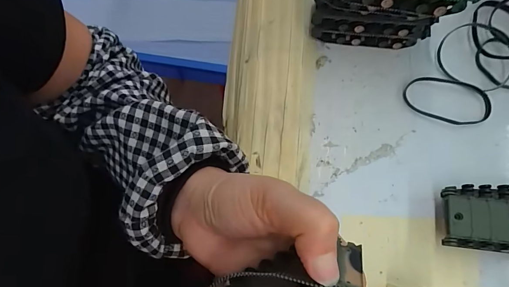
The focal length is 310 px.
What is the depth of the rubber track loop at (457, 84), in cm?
27.1
